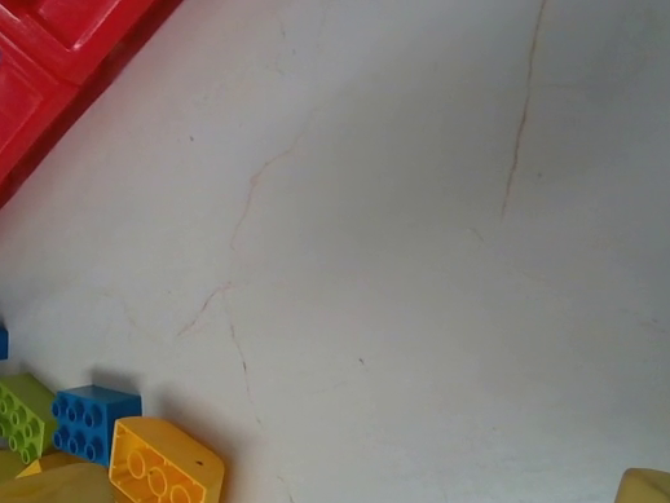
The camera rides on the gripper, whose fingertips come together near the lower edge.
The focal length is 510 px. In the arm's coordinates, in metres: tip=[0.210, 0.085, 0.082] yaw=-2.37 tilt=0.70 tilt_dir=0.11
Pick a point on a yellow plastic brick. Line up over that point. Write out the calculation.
Yellow plastic brick: at (171, 475)
Where the gripper would land: (495, 410)
Gap right in the image ≈ -0.130 m
Gap up in the image ≈ -0.041 m
Image right, in the arm's axes = (cos(yaw), sin(yaw)) = (cos(-2.37), sin(-2.37)) = (-0.717, -0.697)
Image up, in the arm's axes = (-sin(yaw), cos(yaw)) = (0.697, -0.717)
Move = gap right · image right + gap up · image up = -0.130 · (-0.717, -0.697) + (-0.041) · (0.697, -0.717) = (0.065, 0.120) m
New position = tip + move = (0.210, 0.085) + (0.065, 0.120) = (0.275, 0.205) m
Distance to move = √(0.065² + 0.120²) = 0.136 m
Lined up to begin with (within 0.02 m)? 0.136 ≥ 0.02, so no
